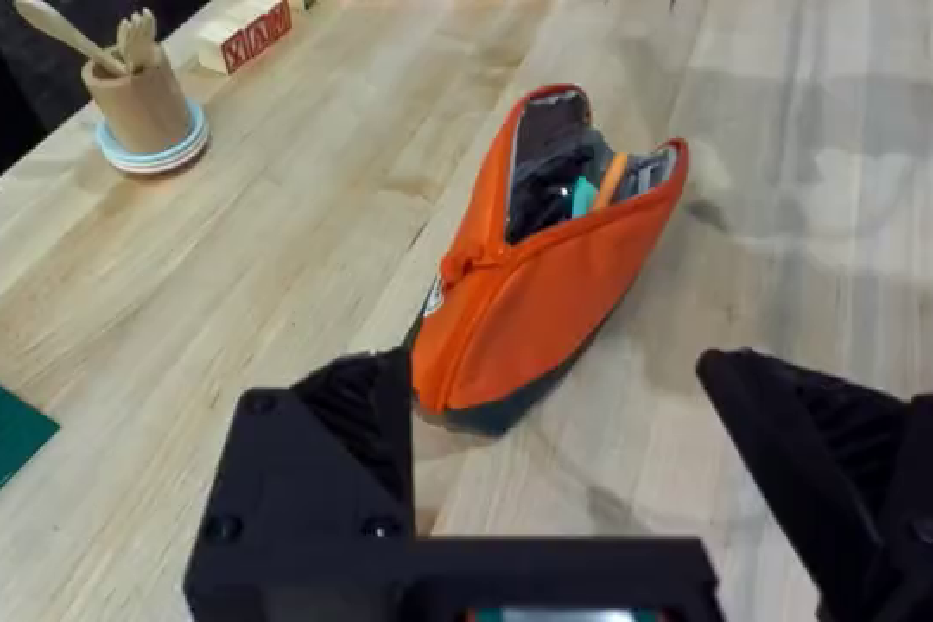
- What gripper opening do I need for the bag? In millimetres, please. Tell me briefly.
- Maybe 101 millimetres.
